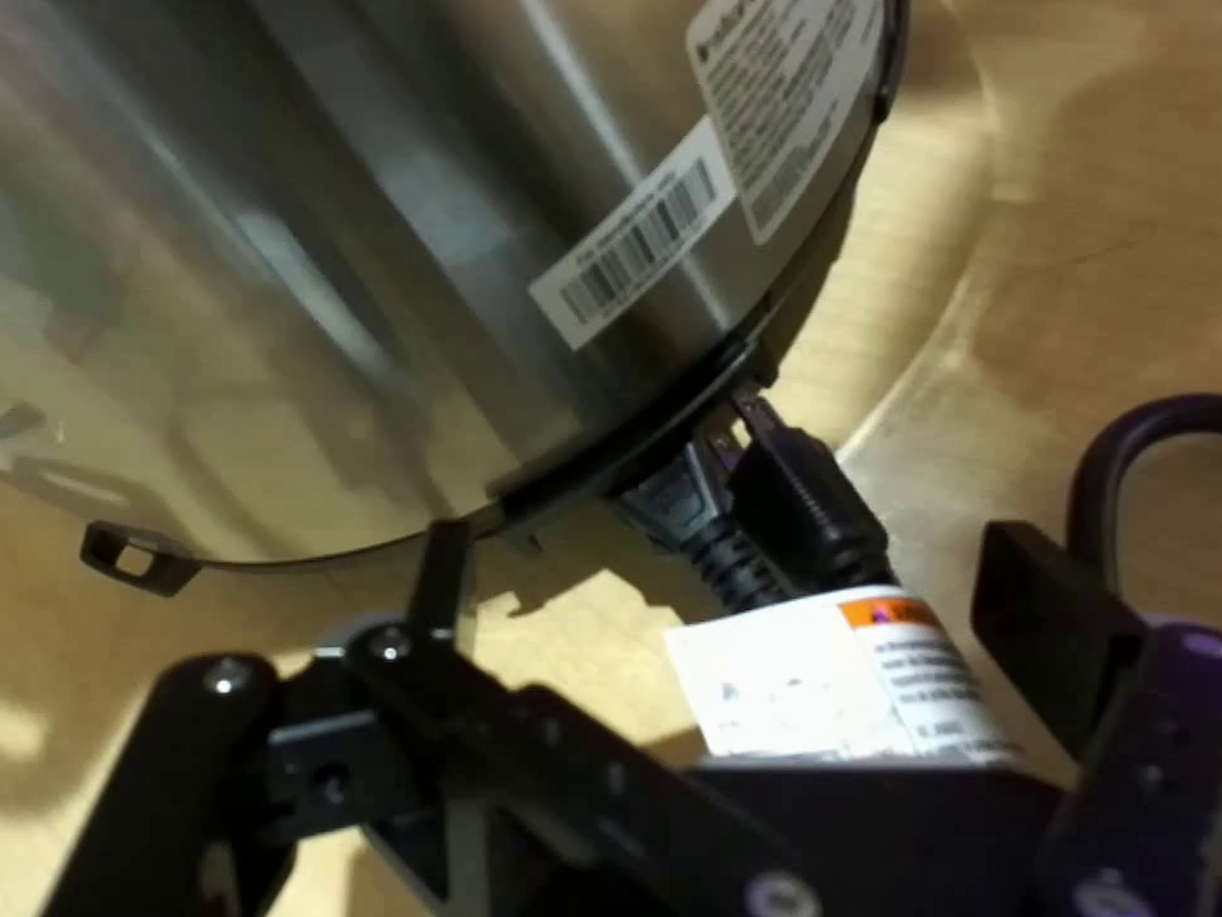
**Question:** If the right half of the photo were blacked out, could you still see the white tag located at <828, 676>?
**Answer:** No.

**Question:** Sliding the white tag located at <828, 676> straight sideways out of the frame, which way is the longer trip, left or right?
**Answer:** Left.

